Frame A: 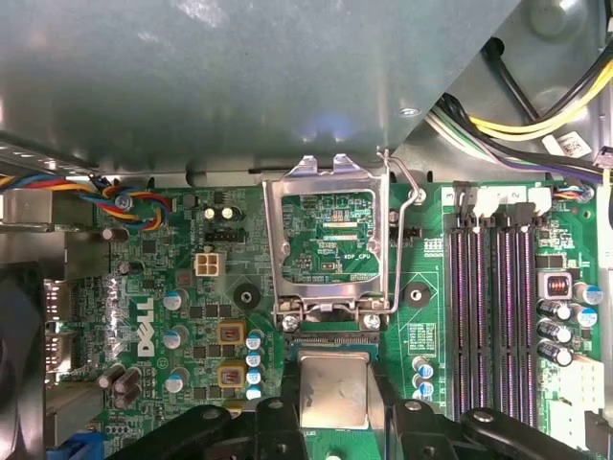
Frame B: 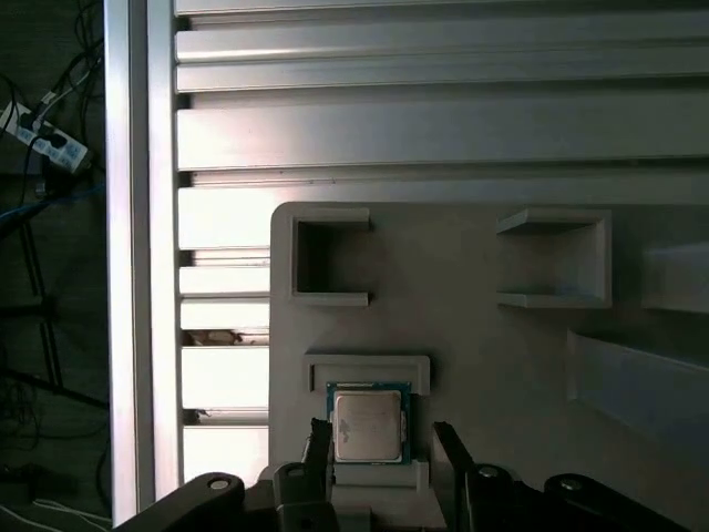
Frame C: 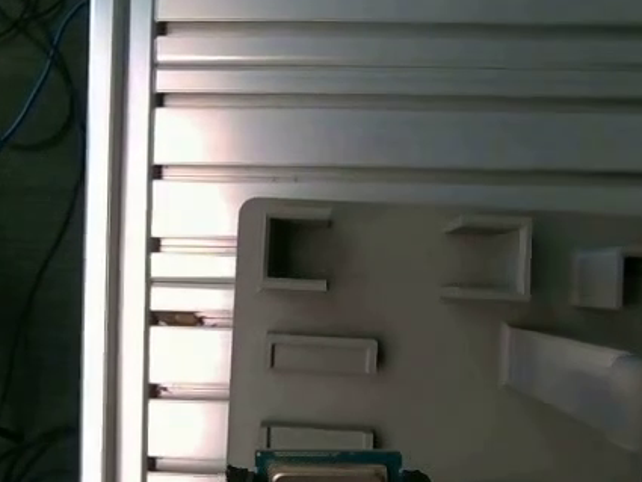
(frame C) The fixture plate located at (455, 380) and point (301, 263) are 10.1 cm apart.
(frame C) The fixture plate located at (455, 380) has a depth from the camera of 31.4 cm.
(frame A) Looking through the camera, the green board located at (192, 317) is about 16.8 cm away.
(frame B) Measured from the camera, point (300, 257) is 17.5 cm away.
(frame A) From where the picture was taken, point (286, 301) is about 16.3 cm away.
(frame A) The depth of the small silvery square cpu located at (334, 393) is 15.8 cm.
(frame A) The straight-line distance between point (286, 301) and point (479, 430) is 8.6 cm.
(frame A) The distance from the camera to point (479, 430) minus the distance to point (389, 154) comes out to -4.5 cm.
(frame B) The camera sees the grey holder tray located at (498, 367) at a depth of 20.7 cm.
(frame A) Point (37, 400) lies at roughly 11.9 cm from the camera.
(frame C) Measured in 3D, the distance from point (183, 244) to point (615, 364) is 21.9 cm.
